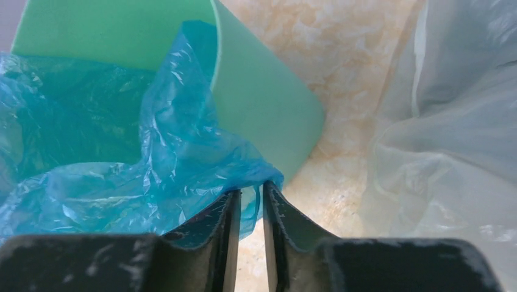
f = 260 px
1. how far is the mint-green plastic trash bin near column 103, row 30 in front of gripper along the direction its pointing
It's 6.0 in.
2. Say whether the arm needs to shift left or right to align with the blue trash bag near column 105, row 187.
For the blue trash bag near column 105, row 187, it's left.
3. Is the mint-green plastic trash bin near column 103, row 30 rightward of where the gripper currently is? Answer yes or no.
no
